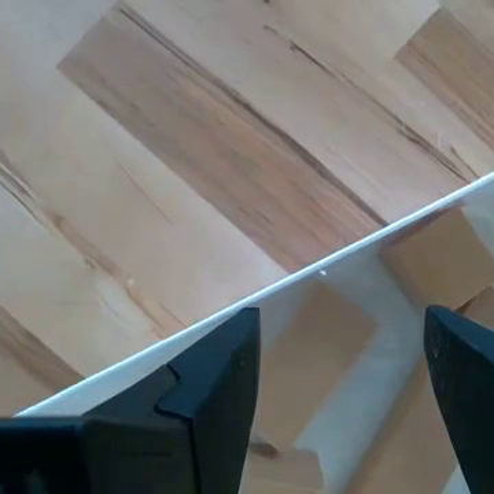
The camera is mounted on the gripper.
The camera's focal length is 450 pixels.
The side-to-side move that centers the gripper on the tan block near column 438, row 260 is 4.0 cm right.
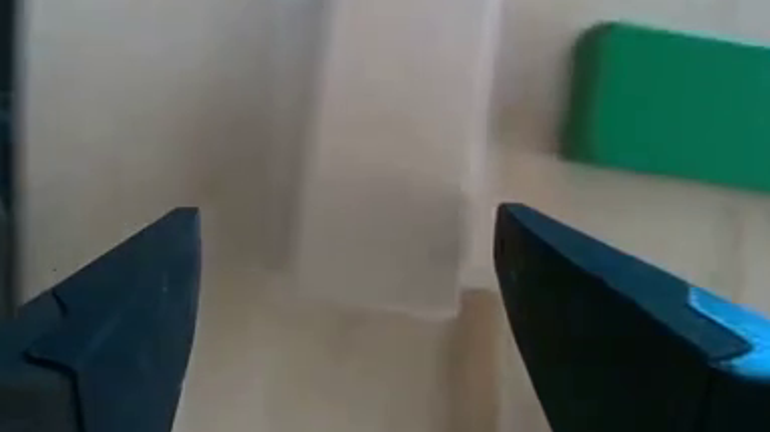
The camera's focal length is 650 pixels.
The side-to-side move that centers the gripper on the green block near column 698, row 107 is 5.7 cm right.
